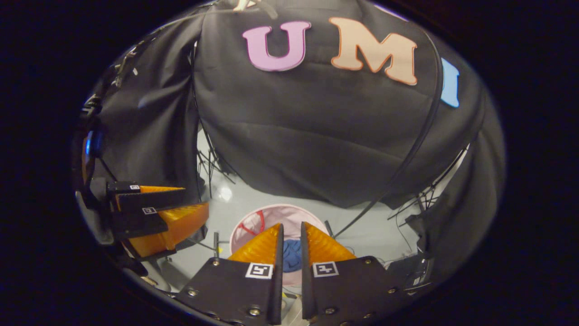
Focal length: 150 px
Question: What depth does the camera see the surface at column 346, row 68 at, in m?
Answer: 0.364 metres.

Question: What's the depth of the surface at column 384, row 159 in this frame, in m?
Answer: 0.545 metres.

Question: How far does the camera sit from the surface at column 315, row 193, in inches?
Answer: 32.6 inches.

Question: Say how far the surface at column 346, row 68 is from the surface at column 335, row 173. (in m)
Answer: 0.534 metres.

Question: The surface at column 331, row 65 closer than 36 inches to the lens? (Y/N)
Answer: Y.

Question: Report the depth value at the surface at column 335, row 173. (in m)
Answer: 0.678 metres.

